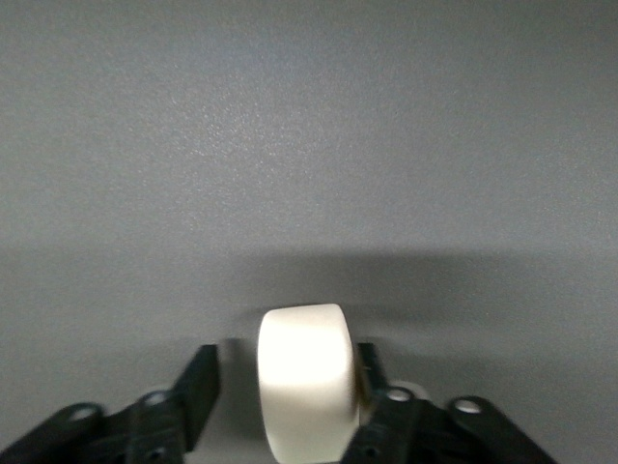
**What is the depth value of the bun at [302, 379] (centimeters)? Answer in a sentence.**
Relative to the camera, the bun at [302, 379] sits at a depth of 13.2 centimeters.

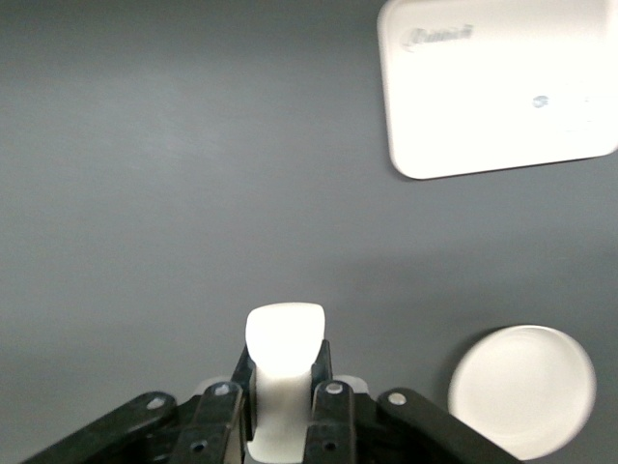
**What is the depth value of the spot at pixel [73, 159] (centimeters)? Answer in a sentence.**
Relative to the camera, the spot at pixel [73, 159] sits at a depth of 45.7 centimeters.

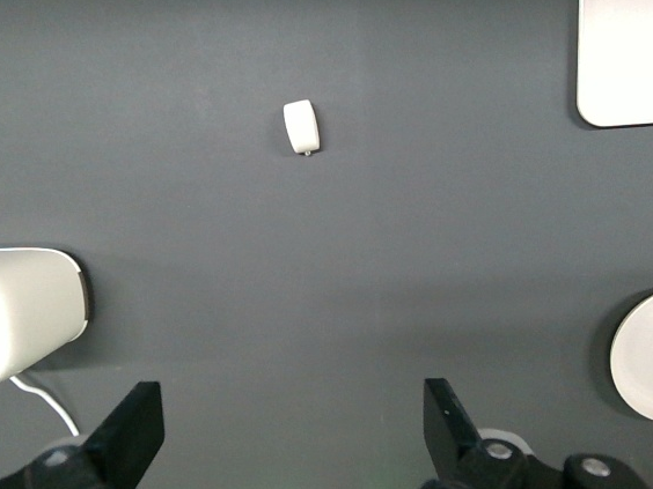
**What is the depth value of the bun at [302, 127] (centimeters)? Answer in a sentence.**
Relative to the camera, the bun at [302, 127] sits at a depth of 55.2 centimeters.

